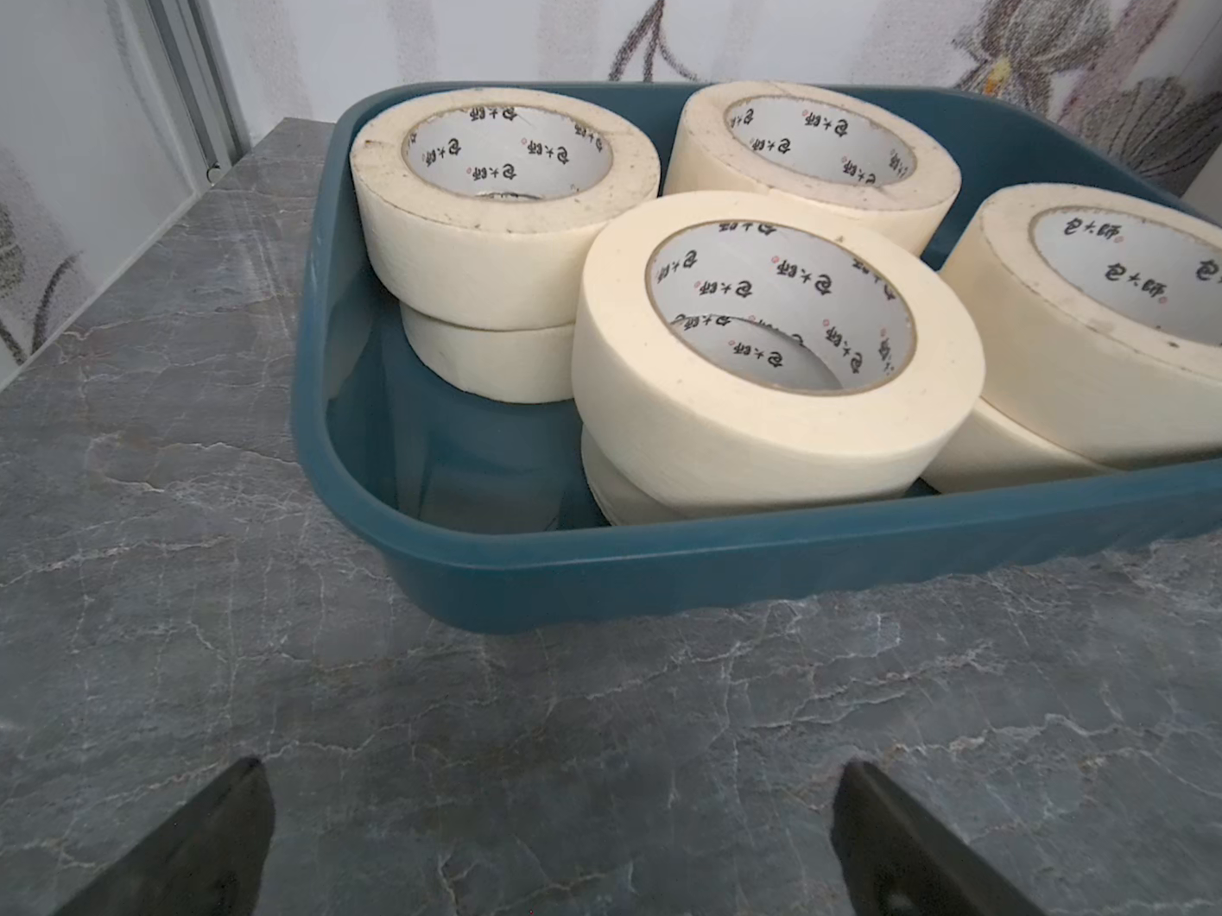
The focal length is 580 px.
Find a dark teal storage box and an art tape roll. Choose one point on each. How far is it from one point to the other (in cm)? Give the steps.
Dark teal storage box: at (448, 472), depth: about 22.5 cm
Art tape roll: at (494, 177), depth: about 24.7 cm
Difference across the image: about 11.9 cm
Depth difference = 24.7 - 22.5 = 2.2 cm
Distance = sqrt(difference across the image^2 + depth difference^2) = sqrt(11.9^2 + 2.2^2) = 12.1 cm
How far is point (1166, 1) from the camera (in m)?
0.32
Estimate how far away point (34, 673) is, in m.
0.17
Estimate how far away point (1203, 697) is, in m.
0.18
